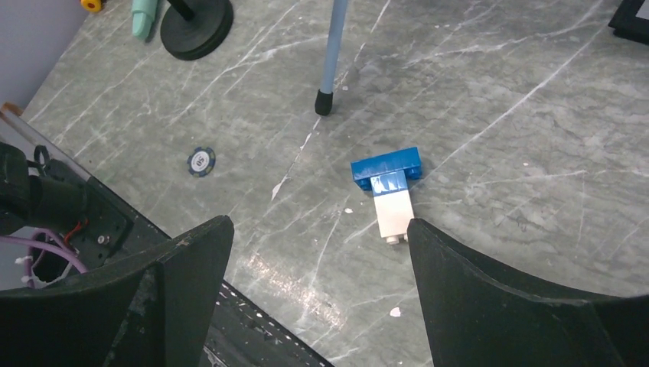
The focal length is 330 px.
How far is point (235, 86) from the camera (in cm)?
43.3
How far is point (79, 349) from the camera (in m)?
0.061
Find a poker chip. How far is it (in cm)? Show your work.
Pixel: (201, 160)
Opposite edges: (200, 147), (200, 177)
Size in the image = 177 - 147 = 30 px
Actual size: about 3.9 cm
Distance = focal length * actual size / size in the image = 330 * 3.9 / 30 = 42.9 cm
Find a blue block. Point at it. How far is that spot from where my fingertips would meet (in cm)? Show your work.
Where the fingertips would meet: at (317, 223), depth: about 14.9 cm
Blue block: at (402, 160), depth: about 30.7 cm
Forward = object depth - fingertip depth = 30.7 - 14.9 = 15.8 cm
Right of the fingertips: about 7.2 cm
Down from the fingertips: about -3.9 cm
Straight-line distance = sqrt(forward^2 + right^2 + down^2) = sqrt(15.8^2 + 7.2^2 + (-3.9)^2) = 17.8 cm
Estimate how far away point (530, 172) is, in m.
0.301
